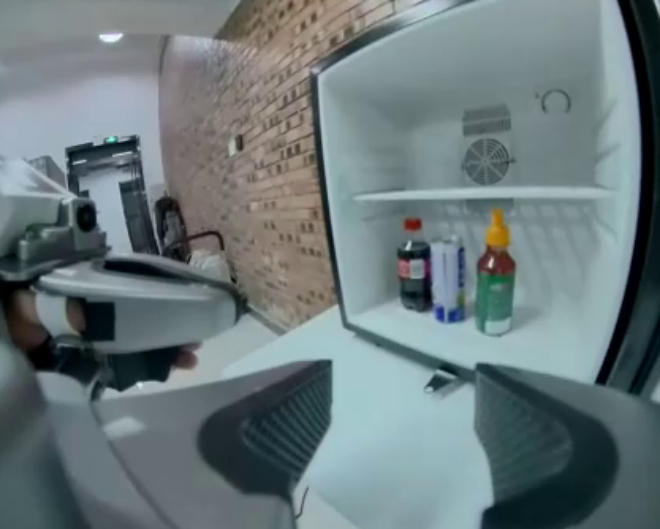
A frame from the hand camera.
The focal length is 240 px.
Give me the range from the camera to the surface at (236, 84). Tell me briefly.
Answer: 1.384 meters, roughly.
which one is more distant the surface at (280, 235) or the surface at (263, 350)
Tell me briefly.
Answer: The surface at (280, 235) is deeper.
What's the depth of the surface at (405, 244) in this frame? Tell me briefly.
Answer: Depth: 0.370 meters.
